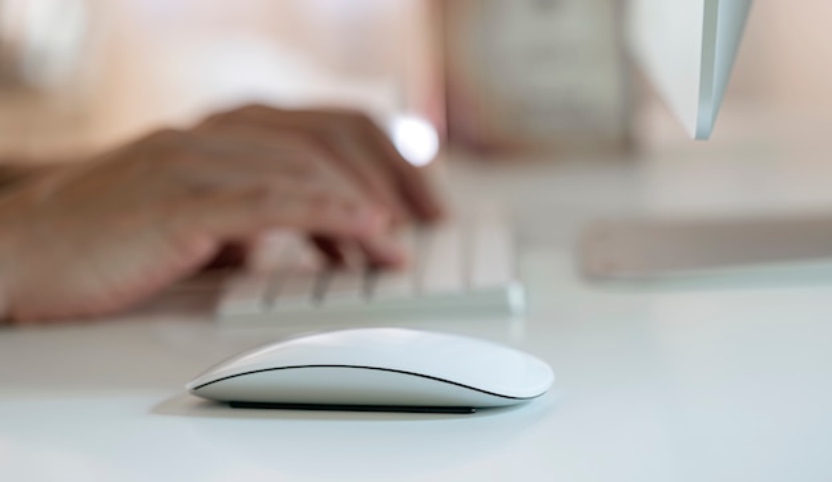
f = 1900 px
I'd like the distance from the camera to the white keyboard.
Looks like 0.748 metres.
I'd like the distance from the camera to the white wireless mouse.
Looks like 0.581 metres.
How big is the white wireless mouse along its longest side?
It's 0.112 metres long.
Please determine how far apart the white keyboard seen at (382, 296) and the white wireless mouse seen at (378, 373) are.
My estimate is 0.168 metres.
